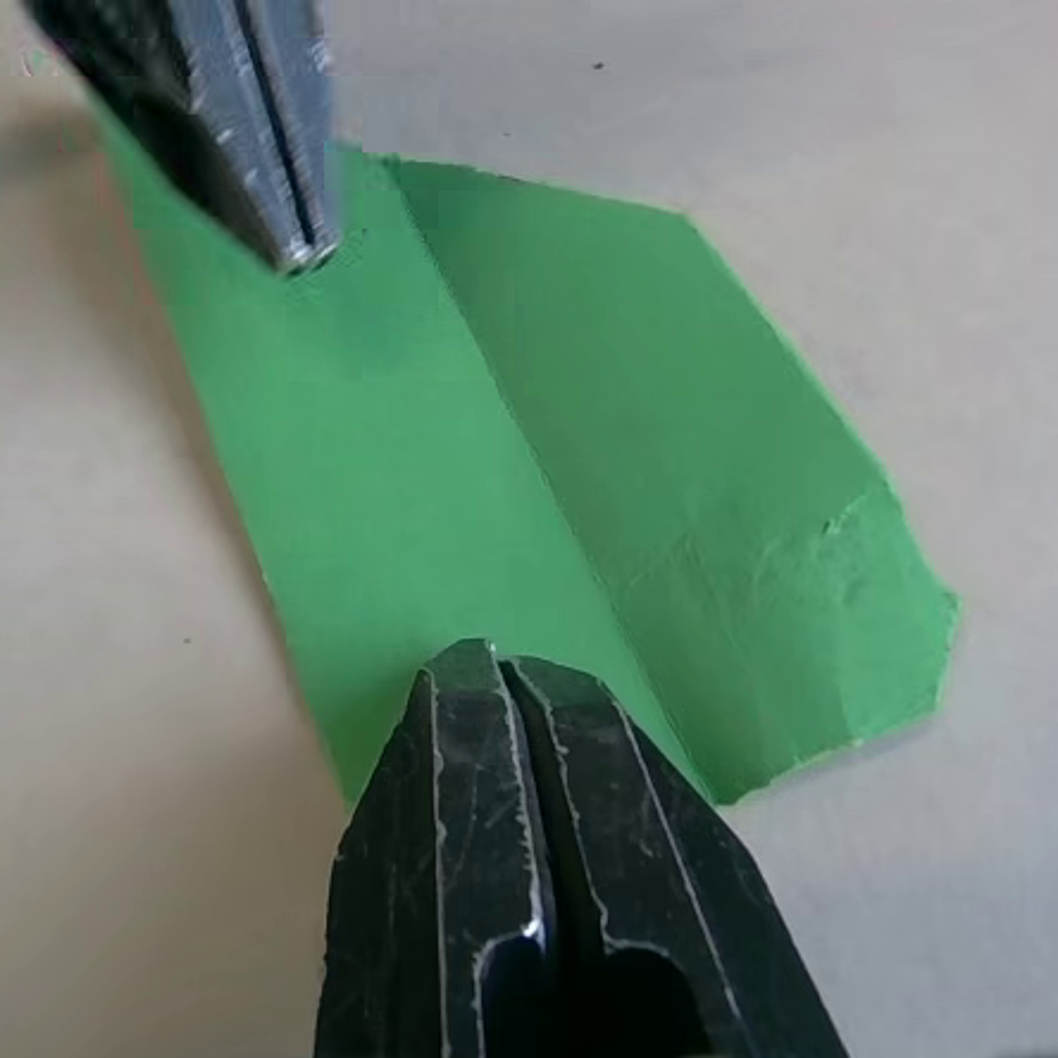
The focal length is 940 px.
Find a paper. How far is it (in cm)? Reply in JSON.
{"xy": [520, 427], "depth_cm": 12.6}
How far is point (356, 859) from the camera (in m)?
0.067
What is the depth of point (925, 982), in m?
0.092
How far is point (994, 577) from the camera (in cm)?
11.2
